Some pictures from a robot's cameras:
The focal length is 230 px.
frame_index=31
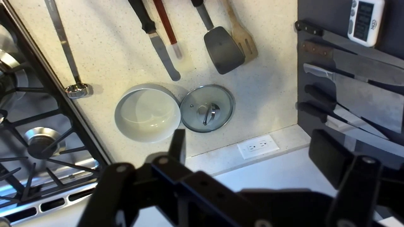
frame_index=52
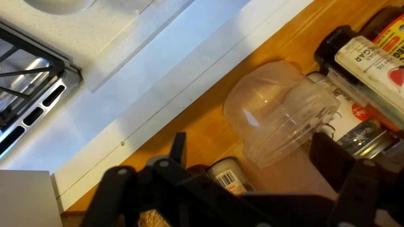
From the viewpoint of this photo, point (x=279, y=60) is 26.5 cm away.
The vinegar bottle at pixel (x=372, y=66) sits 24.9 cm from the camera.
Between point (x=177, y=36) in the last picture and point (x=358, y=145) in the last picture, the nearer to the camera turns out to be point (x=358, y=145) in the last picture.
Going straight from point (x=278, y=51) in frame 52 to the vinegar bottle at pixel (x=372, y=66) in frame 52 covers 10.3 cm.
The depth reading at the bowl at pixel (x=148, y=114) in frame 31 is 67.8 cm.
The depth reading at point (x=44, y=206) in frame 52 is 24.0 cm.
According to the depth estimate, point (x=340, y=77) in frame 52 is 28.8 cm from the camera.
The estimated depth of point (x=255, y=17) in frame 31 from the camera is 60.5 cm.
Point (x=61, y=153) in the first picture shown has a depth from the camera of 69.2 cm.
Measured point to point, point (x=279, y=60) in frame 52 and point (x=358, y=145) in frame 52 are 14.9 cm apart.
